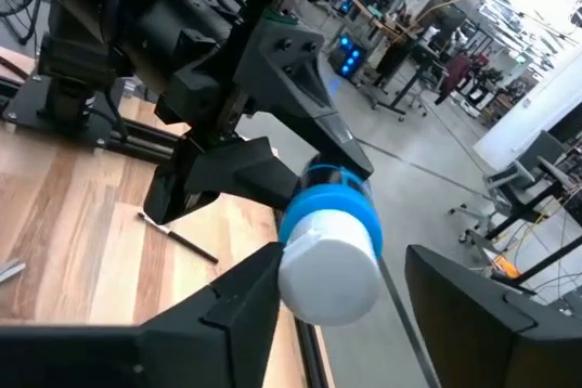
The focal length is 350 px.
[INFO] the dark-handled brush @ column 211, row 258 camera distance: 20.6 inches
[INFO] the white cap @ column 330, row 281 - width: 1.0 inches
[INFO] the white cap @ column 330, row 281 depth (from camera): 3.6 inches
